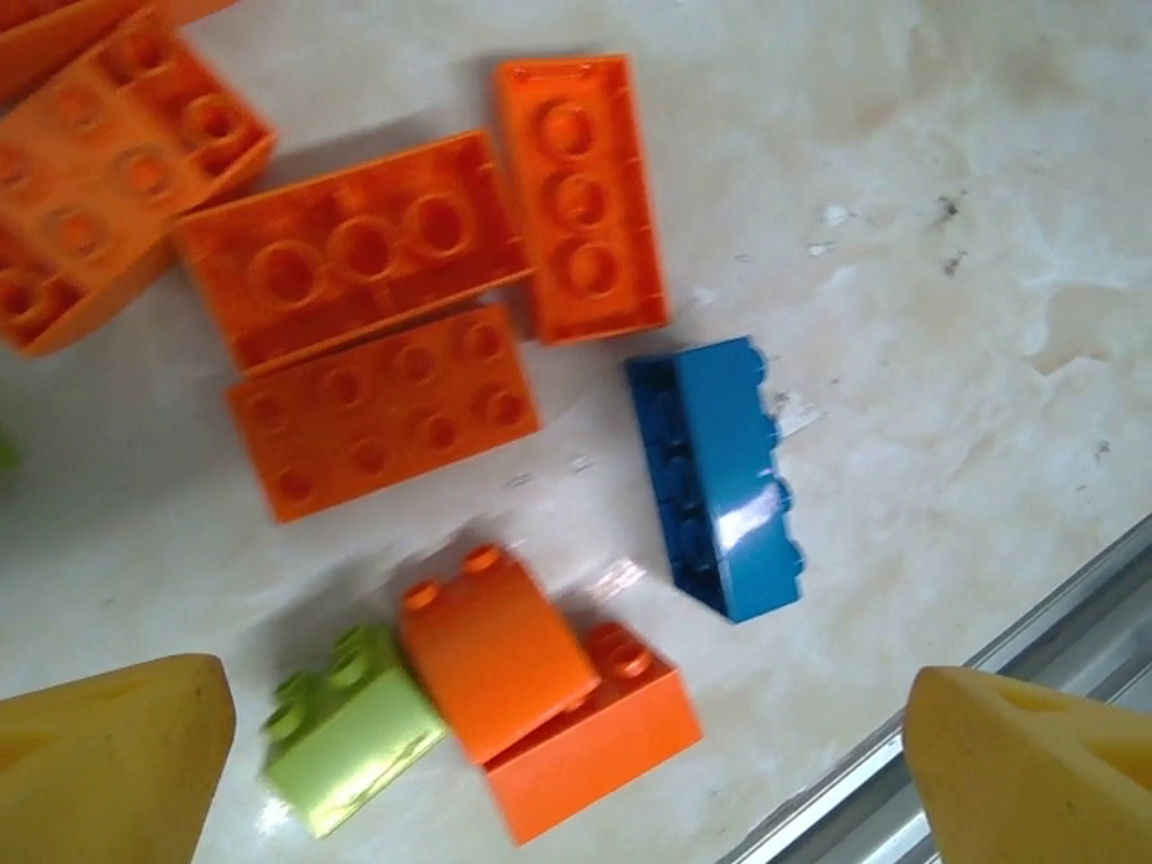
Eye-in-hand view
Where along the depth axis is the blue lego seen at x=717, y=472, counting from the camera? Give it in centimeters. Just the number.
16
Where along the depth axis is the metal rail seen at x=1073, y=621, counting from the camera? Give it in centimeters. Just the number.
24
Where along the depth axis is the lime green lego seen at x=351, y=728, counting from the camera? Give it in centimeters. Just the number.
14
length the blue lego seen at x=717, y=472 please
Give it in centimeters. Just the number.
6
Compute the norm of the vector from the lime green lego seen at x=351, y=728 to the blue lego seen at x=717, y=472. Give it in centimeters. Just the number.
9
